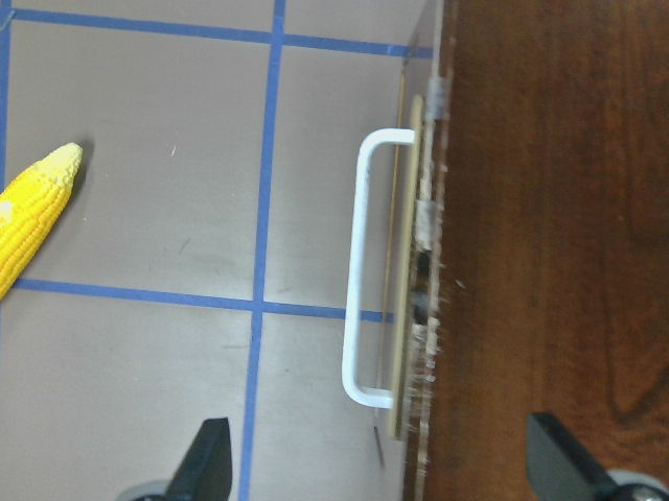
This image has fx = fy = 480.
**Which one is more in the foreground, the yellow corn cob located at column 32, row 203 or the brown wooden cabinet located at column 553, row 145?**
brown wooden cabinet

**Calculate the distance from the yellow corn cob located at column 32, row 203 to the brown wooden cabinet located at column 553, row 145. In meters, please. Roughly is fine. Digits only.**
0.39

